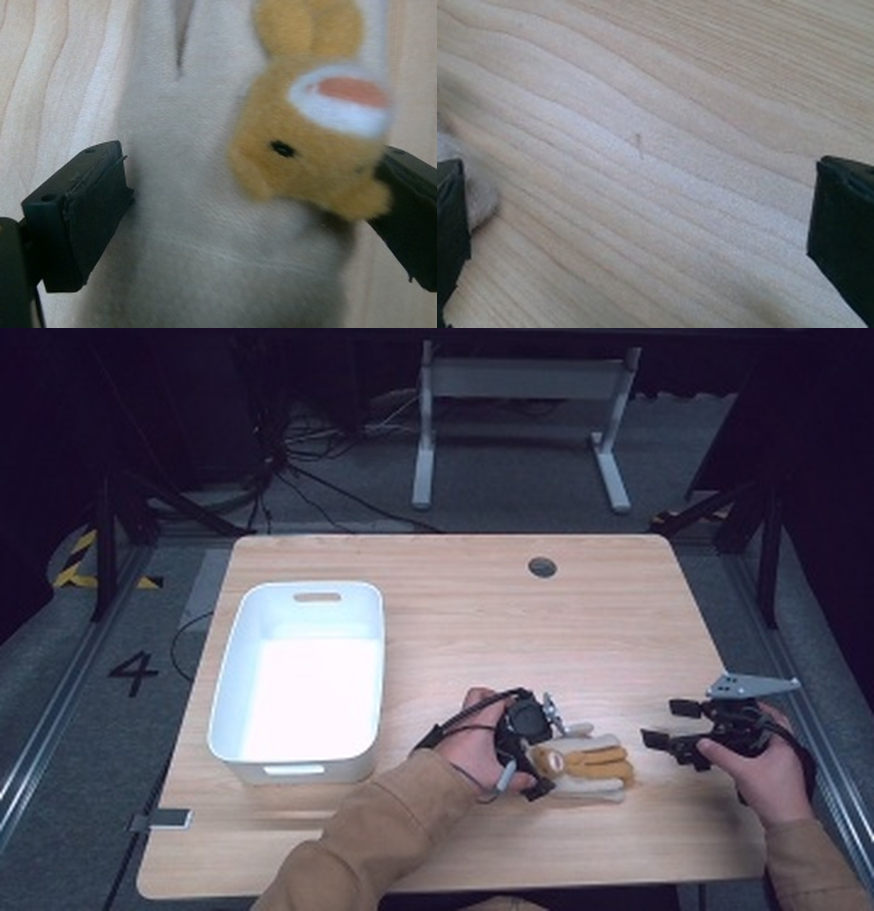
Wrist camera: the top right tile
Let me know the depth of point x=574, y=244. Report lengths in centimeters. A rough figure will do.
14 cm
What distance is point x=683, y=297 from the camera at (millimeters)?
131 mm
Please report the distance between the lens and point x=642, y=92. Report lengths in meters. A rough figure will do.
0.17 m
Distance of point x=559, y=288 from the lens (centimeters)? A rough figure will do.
13 cm
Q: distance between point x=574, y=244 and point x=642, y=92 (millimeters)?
60 mm
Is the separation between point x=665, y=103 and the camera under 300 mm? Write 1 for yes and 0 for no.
1
